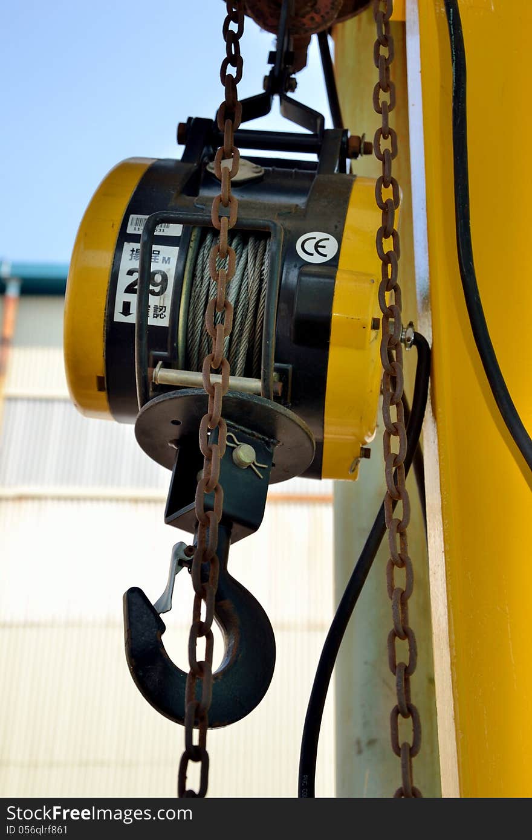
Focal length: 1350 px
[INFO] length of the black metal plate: 0.16 m
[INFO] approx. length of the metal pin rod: 0.12 m
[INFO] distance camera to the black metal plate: 1.24 m
